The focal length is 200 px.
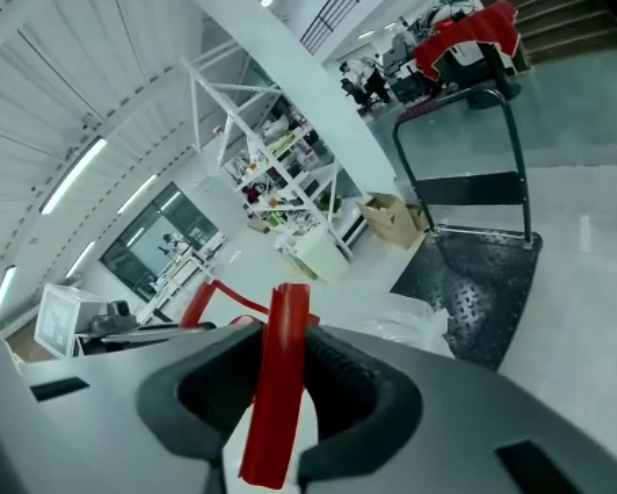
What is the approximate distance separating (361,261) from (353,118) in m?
1.09

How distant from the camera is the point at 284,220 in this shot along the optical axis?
2.91 m

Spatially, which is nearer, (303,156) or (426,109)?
(426,109)

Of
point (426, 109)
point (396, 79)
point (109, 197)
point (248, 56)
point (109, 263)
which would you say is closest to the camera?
point (426, 109)

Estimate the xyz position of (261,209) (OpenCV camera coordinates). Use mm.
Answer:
(-639, -500, 2675)

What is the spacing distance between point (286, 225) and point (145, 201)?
15.739 ft

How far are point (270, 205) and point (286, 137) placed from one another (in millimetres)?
957

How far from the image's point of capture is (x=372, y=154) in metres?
1.44

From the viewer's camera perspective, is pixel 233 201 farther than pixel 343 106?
Yes

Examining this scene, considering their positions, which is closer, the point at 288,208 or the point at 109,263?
the point at 288,208

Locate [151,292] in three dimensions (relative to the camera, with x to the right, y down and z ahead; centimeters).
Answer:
(-484.3, 152.9, 530.3)

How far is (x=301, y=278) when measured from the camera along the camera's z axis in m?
2.04

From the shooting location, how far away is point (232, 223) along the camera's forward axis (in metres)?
5.88

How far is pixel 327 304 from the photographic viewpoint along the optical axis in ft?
5.10

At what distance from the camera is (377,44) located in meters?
5.68

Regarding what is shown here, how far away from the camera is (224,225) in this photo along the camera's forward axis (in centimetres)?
579.6

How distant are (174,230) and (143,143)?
9.836ft

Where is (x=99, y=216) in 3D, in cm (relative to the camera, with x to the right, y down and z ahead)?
(-482.0, -60.5, 332.9)

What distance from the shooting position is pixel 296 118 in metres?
1.46

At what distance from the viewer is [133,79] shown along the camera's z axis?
1.40 m

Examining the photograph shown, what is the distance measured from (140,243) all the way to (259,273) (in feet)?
15.53

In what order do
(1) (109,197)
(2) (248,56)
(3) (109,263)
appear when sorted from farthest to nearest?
1. (3) (109,263)
2. (1) (109,197)
3. (2) (248,56)

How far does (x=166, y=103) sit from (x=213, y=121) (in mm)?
1497
